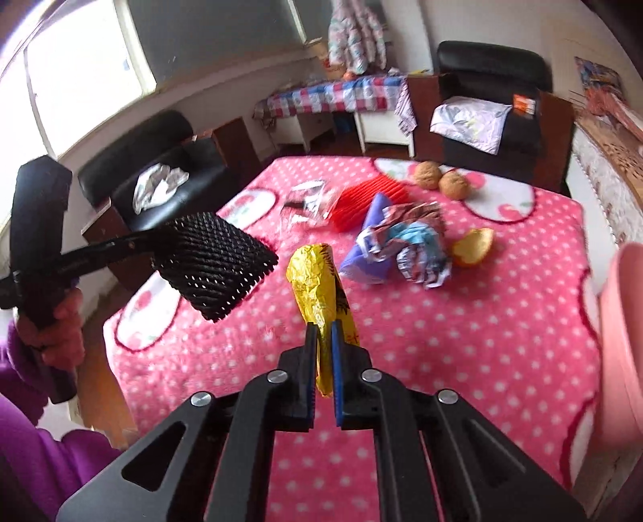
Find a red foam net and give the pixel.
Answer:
[366,201]

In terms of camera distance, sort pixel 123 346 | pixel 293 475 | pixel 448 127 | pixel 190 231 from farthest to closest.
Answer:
pixel 448 127 > pixel 123 346 > pixel 190 231 > pixel 293 475

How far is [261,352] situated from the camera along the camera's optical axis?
190mm

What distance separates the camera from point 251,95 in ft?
5.422

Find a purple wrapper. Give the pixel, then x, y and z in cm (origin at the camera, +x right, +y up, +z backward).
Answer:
(372, 268), at (4.1, -0.3, -20.2)

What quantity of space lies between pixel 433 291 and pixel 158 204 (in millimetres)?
1224

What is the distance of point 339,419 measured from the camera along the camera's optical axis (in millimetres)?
69

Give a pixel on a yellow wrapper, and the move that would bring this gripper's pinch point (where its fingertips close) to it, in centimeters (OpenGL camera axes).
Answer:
(318,281), offset (-0.4, 2.7, -0.7)

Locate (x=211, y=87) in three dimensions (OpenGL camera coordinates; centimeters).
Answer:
(-83.6, 133.3, -137.0)

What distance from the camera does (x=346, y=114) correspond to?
187.5 cm

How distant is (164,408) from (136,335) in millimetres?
120

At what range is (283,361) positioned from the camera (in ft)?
0.297

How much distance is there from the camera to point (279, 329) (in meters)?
0.203

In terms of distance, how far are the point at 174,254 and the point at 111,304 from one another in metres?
1.570

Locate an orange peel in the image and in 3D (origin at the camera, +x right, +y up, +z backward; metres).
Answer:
[474,247], at (0.139, 0.016, -0.196)

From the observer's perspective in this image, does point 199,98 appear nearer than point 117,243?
No

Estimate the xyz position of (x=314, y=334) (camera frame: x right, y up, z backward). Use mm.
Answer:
(-4, -31, -109)

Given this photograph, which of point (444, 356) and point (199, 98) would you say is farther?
point (199, 98)

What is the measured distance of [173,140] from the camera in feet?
3.885

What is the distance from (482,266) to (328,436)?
189 millimetres

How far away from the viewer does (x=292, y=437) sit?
0.448 feet
